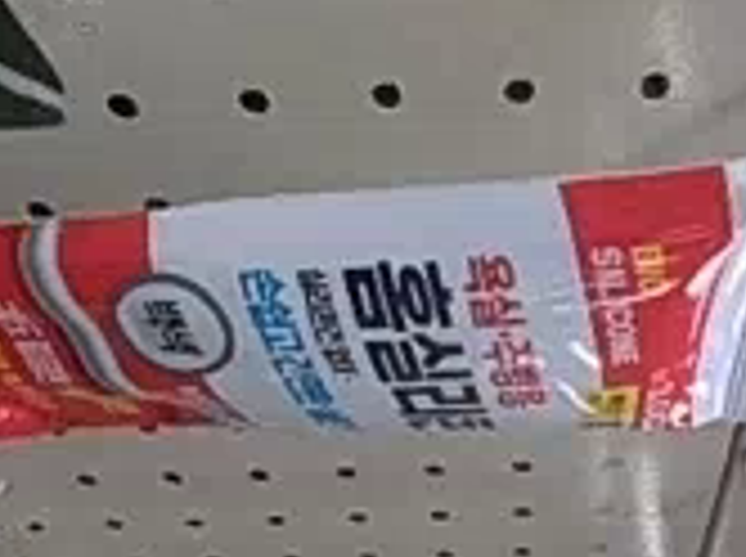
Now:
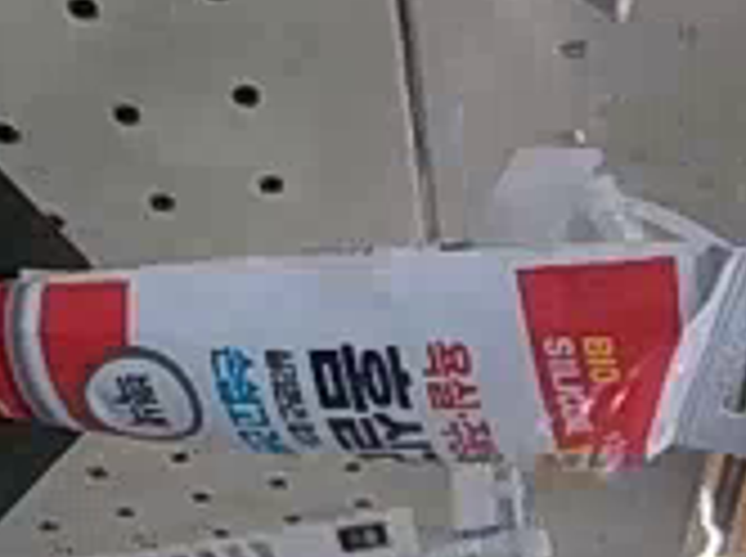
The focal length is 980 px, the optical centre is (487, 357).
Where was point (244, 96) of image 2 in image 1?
hidden
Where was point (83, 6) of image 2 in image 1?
hidden
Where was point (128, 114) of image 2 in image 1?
hidden
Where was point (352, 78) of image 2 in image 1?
hidden
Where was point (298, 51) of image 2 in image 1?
hidden
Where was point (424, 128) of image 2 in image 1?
out of view
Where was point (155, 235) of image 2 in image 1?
hidden
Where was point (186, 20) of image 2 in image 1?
hidden
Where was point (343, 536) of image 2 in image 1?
out of view
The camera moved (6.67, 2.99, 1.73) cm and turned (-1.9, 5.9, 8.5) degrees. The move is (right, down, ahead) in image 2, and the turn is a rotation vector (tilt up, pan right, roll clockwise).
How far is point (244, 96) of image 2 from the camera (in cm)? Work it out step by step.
In image 1: hidden, so can't triangulate
Depth ≈ 23.7 cm
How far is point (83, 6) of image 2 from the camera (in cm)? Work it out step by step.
In image 1: hidden, so can't triangulate
Depth ≈ 21.1 cm
